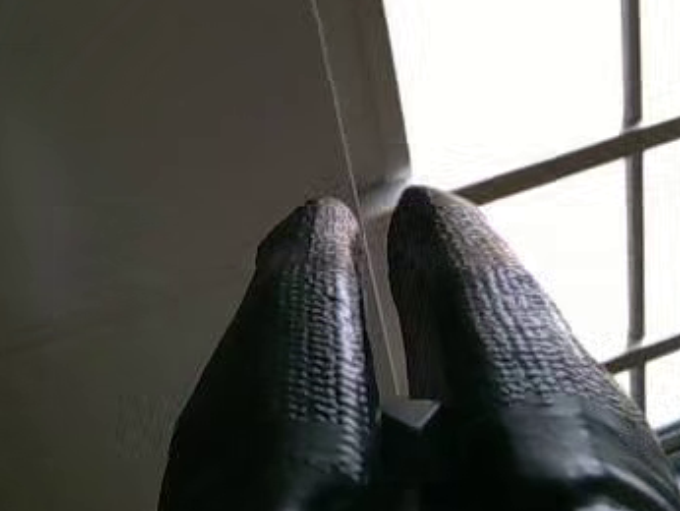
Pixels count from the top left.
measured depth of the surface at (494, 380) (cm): 6.6
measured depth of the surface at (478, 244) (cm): 8.0
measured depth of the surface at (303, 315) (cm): 7.1
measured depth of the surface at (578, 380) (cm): 6.7
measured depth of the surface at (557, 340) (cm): 6.9
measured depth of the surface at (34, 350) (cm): 39.1
